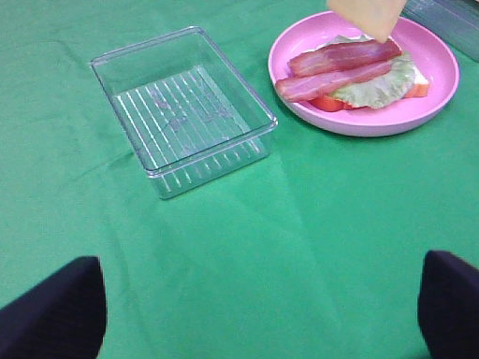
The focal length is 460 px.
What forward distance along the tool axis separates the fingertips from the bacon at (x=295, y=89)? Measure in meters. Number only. 0.388
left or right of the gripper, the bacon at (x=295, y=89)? right
